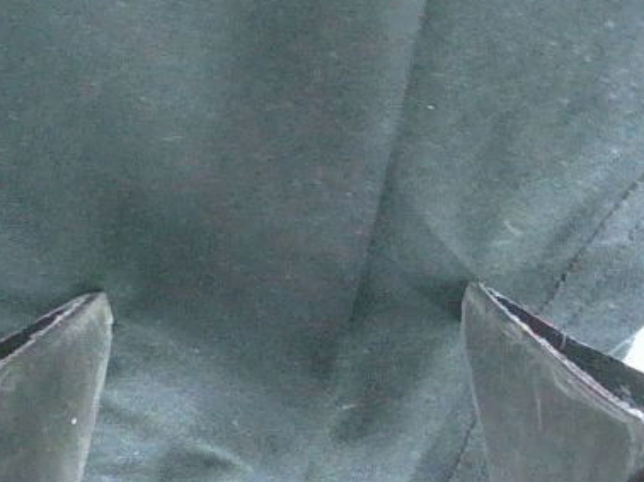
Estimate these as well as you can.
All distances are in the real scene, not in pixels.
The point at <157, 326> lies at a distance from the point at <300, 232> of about 4.0 cm.
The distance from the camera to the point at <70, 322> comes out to 12.1 cm.
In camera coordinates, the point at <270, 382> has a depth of 15.7 cm.
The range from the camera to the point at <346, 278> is 15.0 cm.
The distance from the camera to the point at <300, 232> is 14.3 cm.
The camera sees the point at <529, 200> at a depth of 14.2 cm.
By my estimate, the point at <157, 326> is 15.2 cm from the camera.
